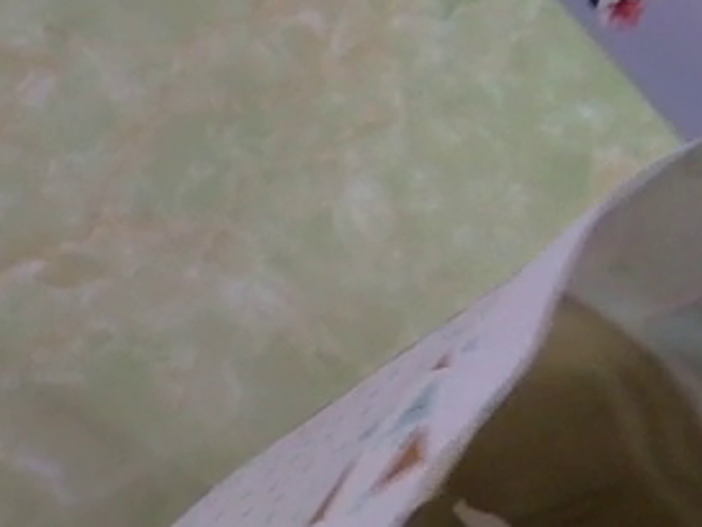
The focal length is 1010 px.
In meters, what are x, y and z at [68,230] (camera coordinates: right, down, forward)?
(-0.115, -0.014, 0.403)

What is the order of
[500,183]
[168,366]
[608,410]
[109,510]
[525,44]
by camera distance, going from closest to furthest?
[608,410]
[109,510]
[168,366]
[500,183]
[525,44]

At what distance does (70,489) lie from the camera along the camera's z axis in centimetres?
35.8

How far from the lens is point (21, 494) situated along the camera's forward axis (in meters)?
0.349

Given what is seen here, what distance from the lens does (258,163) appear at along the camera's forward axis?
1.500 feet

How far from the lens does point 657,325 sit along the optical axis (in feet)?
0.641

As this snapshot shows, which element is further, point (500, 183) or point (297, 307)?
point (500, 183)

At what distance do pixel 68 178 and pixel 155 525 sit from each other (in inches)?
5.82

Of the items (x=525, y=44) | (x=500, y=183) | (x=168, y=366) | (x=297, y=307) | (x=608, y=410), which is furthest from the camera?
(x=525, y=44)

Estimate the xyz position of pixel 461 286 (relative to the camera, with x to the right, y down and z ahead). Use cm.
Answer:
(5.0, 1.1, 47.6)

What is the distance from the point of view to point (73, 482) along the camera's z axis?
1.180ft

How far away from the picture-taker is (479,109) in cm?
53.1

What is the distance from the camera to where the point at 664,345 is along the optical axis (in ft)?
0.651

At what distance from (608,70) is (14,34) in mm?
326

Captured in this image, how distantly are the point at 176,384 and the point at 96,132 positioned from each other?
0.116 metres

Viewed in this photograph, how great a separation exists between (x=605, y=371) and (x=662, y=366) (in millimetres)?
10

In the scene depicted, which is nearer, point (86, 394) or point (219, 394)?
point (86, 394)

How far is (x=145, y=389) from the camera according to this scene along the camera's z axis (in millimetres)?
388

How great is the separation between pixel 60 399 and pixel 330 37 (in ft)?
0.770

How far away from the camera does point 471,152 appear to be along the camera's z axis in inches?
20.30

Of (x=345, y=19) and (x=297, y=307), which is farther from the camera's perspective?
(x=345, y=19)

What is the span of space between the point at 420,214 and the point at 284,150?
0.235 feet

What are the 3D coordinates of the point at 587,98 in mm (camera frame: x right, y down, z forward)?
(126, -88, 568)
